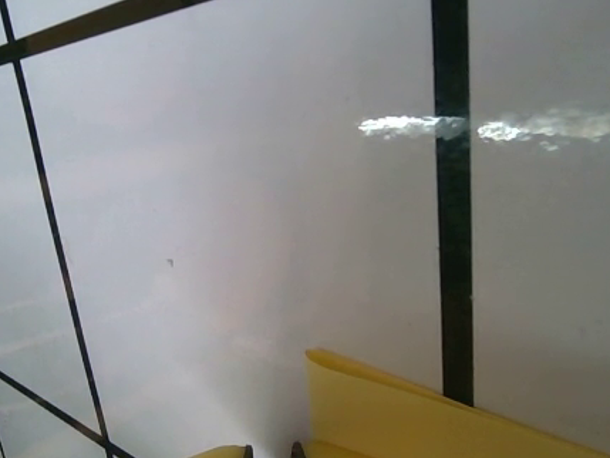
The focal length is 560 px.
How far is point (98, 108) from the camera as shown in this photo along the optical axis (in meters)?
0.104

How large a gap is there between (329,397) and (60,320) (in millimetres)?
90

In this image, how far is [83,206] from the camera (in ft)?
0.386

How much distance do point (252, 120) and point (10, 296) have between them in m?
0.120

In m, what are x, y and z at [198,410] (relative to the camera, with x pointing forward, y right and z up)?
(0.109, -0.021, -0.036)

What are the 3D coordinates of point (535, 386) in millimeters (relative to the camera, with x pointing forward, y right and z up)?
(62, 25, -17)

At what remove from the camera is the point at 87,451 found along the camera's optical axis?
154mm

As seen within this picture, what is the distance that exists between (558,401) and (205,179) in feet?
0.190

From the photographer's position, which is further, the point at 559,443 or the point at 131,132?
the point at 131,132

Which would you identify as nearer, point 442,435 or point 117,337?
point 442,435

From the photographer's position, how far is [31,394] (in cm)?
17.3

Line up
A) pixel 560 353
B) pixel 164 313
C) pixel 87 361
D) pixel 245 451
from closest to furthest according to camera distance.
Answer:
pixel 560 353, pixel 245 451, pixel 164 313, pixel 87 361

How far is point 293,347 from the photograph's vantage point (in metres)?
0.086

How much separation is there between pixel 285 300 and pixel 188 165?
2.7 cm

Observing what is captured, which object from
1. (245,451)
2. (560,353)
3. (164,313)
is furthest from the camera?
(164,313)

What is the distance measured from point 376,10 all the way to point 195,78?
0.032 m

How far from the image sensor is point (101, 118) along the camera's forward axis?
104 mm

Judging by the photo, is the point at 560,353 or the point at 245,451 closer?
the point at 560,353

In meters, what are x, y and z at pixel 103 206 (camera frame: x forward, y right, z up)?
(0.112, -0.041, 0.005)

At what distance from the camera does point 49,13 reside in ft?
0.348

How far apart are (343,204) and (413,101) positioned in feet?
0.052

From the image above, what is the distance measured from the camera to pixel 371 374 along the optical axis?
7.7cm

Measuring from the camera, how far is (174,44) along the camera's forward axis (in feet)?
0.281
